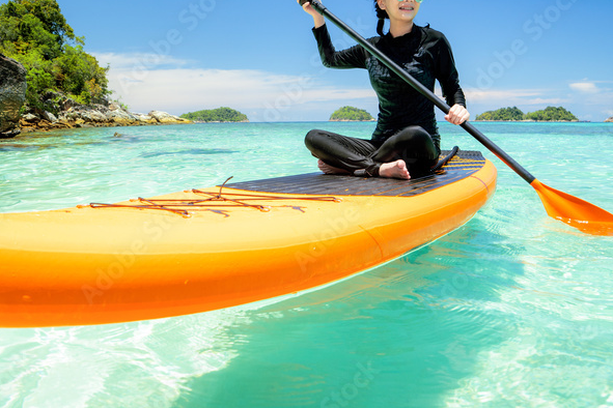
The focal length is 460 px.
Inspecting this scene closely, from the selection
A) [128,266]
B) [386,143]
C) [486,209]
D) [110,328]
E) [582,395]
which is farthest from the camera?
[486,209]

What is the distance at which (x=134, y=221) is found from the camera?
141cm

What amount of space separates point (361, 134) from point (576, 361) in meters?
23.5

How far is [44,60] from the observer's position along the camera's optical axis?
28.7 meters

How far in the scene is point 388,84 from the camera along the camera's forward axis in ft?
11.6

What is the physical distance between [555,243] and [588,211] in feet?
1.29

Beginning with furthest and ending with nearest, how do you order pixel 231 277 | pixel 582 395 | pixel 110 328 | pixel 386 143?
1. pixel 386 143
2. pixel 110 328
3. pixel 582 395
4. pixel 231 277

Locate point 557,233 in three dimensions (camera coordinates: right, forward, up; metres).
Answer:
(2.03, 4.14, -0.27)

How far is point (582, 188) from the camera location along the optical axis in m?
6.70

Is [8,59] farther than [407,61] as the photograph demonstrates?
Yes

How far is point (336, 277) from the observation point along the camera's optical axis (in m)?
1.84

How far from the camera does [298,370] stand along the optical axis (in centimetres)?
192

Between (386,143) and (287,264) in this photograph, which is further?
(386,143)

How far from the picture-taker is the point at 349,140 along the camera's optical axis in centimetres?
366

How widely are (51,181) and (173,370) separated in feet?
16.9

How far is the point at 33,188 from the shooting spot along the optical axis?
17.5ft

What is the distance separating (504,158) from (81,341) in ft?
10.6

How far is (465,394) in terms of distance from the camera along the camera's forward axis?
181cm

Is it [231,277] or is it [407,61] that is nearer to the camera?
[231,277]

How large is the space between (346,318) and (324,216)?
2.28 ft

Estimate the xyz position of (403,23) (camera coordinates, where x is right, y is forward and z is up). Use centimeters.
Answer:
(64, 344, 125)

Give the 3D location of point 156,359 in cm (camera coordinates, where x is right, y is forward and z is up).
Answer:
(-69, 195, -71)

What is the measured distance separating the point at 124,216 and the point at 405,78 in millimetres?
2383
